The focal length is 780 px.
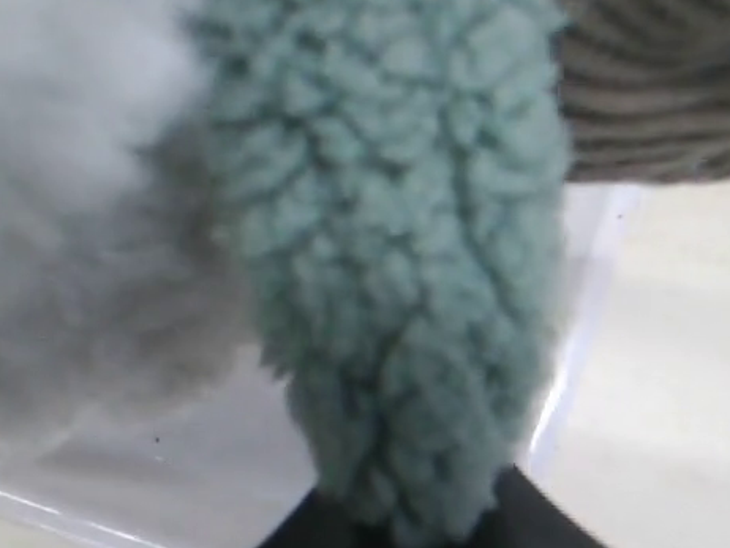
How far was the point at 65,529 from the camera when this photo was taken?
17.3 cm

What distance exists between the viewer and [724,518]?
0.619ft

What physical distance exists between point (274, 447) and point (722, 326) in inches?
4.55

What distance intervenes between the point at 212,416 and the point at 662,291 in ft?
0.376

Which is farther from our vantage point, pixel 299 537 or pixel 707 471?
pixel 707 471

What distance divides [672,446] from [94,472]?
13.6 cm

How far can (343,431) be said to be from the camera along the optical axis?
79mm

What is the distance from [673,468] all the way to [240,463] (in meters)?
0.104

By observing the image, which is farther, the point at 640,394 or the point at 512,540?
the point at 640,394

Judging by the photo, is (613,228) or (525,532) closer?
(525,532)

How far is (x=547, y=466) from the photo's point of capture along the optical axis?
0.186 metres

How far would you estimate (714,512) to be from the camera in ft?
0.620

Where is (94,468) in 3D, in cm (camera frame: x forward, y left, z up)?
(17.4, 6.0, -4.3)

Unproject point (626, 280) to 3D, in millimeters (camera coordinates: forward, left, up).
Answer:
(195, -66, -2)

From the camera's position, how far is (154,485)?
17.6cm

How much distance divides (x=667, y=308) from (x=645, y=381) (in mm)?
19

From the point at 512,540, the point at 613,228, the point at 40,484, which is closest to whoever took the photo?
the point at 512,540

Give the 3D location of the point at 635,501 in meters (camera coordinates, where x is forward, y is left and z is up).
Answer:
(0.187, -0.065, -0.055)

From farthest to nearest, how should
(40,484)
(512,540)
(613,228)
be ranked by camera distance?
(613,228) → (40,484) → (512,540)

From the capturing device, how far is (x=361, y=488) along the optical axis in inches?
3.25

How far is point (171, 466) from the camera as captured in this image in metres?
0.177

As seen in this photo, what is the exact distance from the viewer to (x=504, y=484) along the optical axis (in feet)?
0.291

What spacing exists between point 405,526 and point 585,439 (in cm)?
11.6
